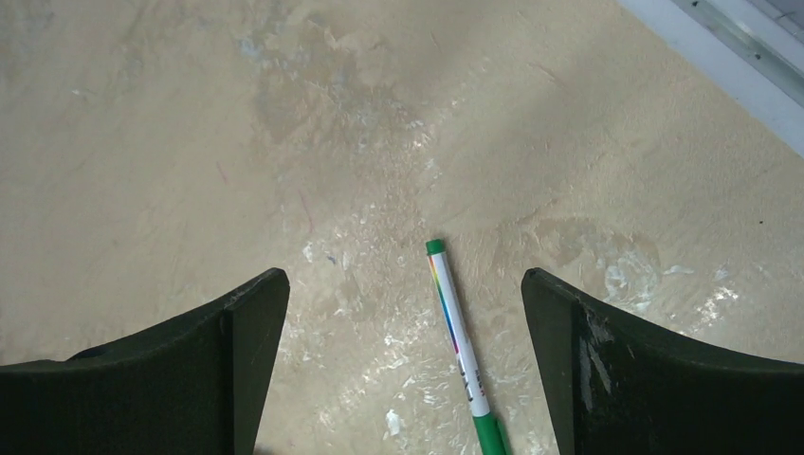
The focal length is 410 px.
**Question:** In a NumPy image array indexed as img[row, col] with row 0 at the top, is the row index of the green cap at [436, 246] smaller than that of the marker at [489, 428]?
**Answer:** Yes

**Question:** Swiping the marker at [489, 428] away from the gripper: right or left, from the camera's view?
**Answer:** Right

